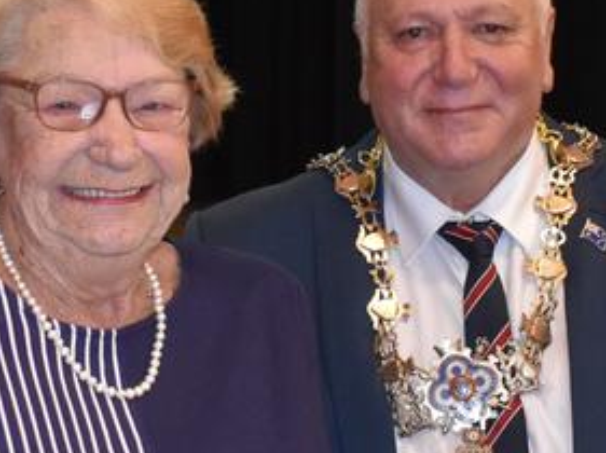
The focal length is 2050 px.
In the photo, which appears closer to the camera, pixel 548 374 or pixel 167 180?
pixel 167 180

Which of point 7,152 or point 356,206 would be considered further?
point 356,206

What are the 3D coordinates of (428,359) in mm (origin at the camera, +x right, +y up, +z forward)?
(143, -152, 2351)

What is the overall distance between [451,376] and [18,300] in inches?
28.0

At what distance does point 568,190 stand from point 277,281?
596mm

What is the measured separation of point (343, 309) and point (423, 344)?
100 mm

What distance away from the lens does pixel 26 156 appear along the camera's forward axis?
5.69 ft

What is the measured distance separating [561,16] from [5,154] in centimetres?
878

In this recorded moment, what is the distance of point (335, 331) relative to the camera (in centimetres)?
236

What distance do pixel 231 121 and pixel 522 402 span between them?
10.7 metres

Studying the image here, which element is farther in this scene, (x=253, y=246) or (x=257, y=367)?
(x=253, y=246)

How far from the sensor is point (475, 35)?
91.3 inches

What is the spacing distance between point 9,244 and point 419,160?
0.71 m

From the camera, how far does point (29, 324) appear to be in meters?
1.73

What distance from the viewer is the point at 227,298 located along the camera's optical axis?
1860mm

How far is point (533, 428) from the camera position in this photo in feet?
7.61

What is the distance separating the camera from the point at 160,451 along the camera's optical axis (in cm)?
172

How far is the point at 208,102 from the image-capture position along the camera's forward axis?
1.84m

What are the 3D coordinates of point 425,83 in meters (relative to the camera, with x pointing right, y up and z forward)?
(0.14, 0.16, 2.31)

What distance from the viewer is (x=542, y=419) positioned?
2.33 m

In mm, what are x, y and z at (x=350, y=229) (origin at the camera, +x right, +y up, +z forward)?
(56, -4, 2417)
